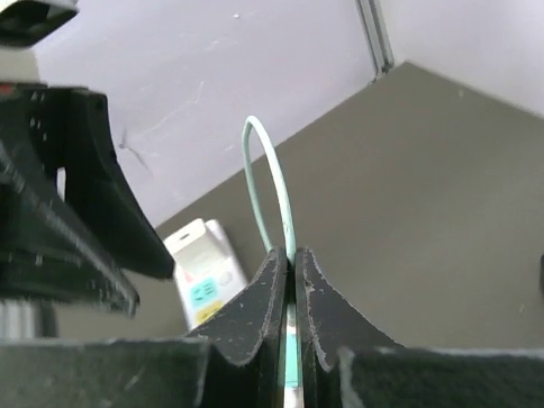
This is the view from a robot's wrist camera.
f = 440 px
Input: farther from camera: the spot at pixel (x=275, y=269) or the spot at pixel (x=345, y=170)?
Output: The spot at pixel (x=345, y=170).
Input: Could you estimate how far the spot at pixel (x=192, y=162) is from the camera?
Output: 77.6 centimetres.
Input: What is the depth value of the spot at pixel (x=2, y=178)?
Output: 21.4 centimetres.
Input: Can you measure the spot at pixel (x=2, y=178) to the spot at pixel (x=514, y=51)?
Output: 58.5 centimetres.
